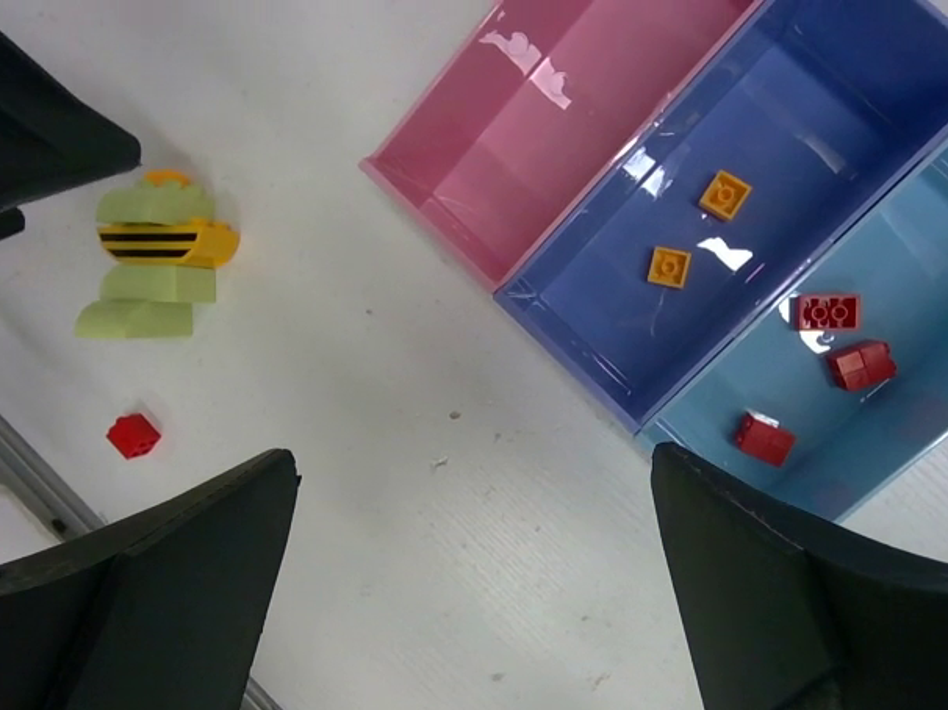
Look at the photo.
**Question:** Which side of the frame should the arm head for if it wants to touch the red lego located at (x=135, y=437): right or left?
**Answer:** left

**Question:** To drop the small lime-green lego located at (x=127, y=282) out of the shot soonest, which way should the camera pan, right or left?
**Answer:** right

